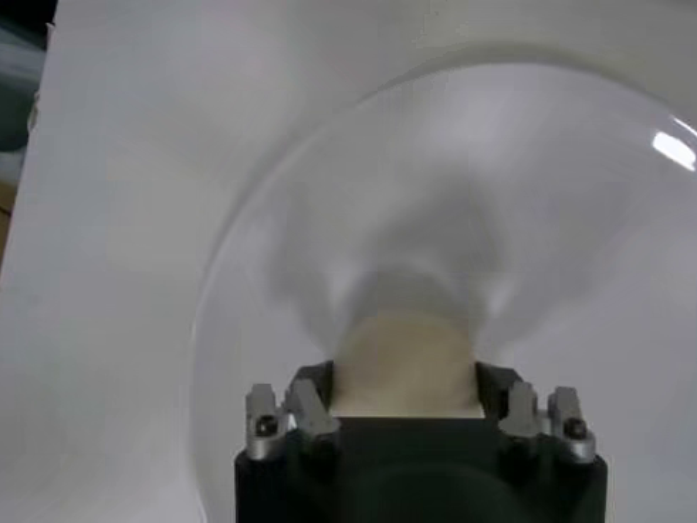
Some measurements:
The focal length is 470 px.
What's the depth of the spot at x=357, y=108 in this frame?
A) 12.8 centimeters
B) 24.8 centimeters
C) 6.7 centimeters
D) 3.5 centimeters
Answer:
B
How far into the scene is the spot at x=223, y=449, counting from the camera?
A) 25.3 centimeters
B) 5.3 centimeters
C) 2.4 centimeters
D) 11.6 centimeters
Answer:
A
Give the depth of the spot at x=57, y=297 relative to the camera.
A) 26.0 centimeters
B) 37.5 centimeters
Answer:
A
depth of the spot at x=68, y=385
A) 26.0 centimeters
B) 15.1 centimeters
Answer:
A
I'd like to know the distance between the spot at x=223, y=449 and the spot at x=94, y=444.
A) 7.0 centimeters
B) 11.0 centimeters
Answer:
A
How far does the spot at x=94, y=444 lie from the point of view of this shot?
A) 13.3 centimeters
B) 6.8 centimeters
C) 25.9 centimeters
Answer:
C
